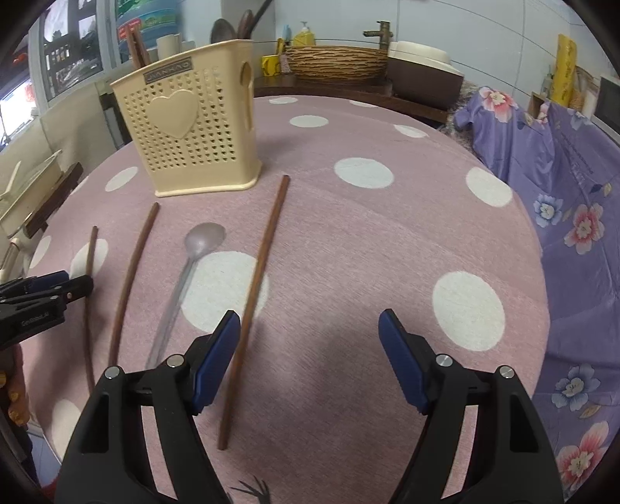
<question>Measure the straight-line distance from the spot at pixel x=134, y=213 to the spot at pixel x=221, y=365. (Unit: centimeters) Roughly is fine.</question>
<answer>roughly 25 cm</answer>
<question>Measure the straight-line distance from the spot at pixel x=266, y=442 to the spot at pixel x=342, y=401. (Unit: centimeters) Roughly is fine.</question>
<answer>roughly 5 cm</answer>
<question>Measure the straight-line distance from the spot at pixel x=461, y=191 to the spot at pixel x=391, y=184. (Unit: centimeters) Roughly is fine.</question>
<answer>roughly 10 cm</answer>
